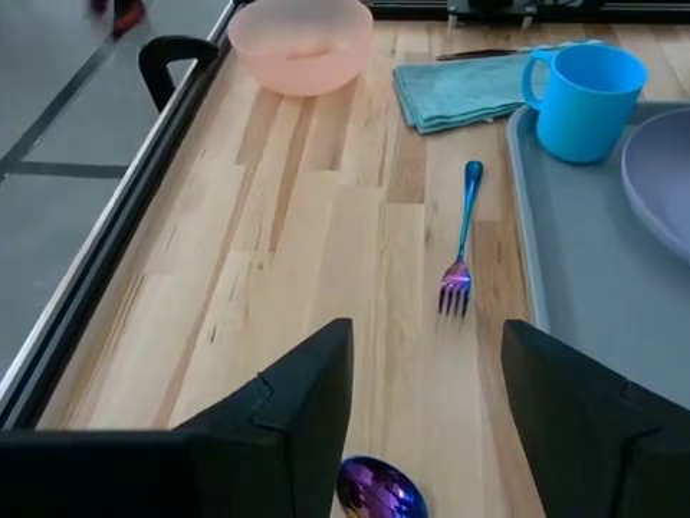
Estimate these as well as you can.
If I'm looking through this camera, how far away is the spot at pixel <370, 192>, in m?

Approximately 0.47 meters.

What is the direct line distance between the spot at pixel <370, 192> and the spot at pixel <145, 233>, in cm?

Approximately 22 centimeters.

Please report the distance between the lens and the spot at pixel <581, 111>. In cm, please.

Approximately 41 centimeters.

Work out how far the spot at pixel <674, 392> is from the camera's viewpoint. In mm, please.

Approximately 311 millimeters.

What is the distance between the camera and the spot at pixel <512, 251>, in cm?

Approximately 41 centimeters.

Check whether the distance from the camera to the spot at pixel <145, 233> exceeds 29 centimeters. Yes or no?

Yes.

